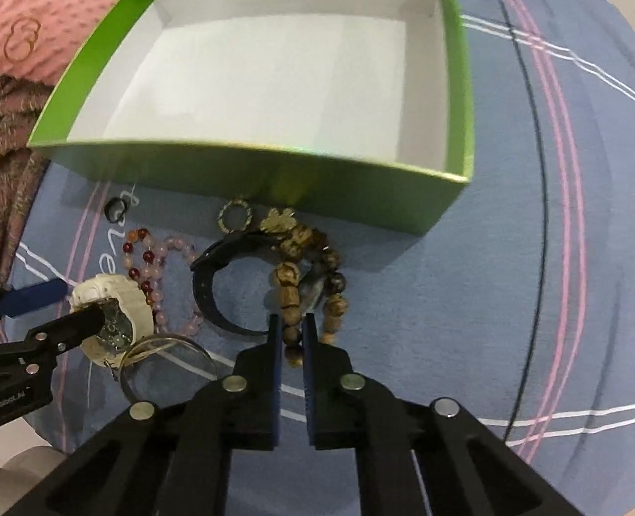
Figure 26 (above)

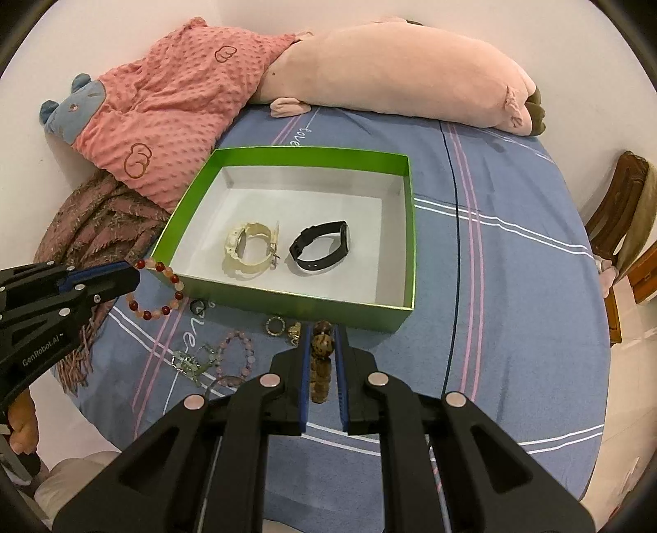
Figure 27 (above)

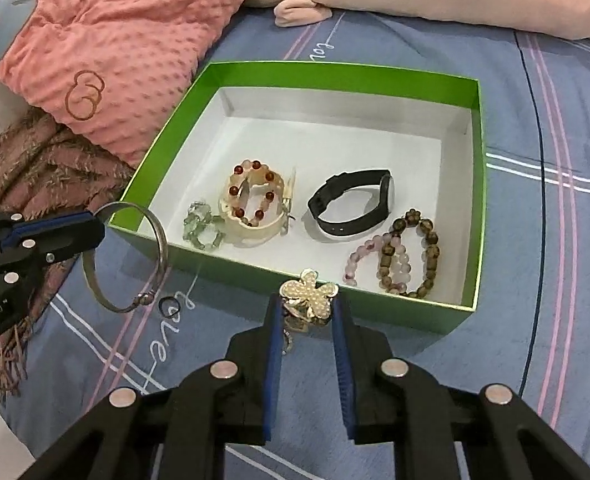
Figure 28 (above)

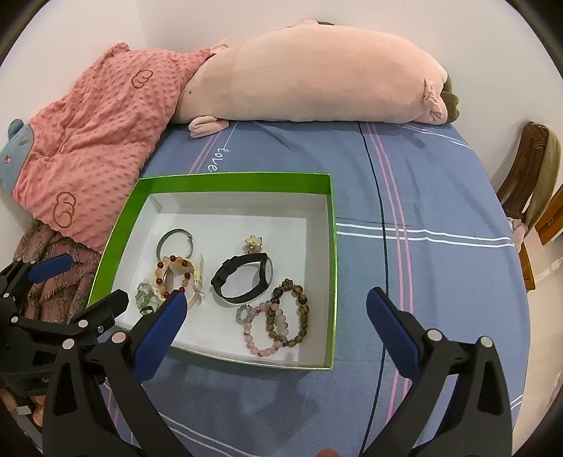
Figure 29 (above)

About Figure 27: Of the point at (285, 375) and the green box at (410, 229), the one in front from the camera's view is the point at (285, 375).
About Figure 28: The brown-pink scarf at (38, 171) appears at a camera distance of twelve inches.
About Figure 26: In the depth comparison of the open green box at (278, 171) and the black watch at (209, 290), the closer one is the open green box.
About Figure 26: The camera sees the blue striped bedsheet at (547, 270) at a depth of six inches.
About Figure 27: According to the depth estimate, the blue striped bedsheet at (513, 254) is eleven inches from the camera.
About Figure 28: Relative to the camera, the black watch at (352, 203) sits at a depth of twelve inches.
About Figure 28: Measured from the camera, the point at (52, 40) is eleven inches away.
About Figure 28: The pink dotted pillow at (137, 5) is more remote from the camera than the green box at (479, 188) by five inches.
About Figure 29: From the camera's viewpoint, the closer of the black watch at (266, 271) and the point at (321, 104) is the black watch at (266, 271).
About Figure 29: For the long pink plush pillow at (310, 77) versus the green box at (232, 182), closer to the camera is the green box.
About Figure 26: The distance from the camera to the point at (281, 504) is six inches.
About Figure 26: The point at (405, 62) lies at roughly seven inches from the camera.
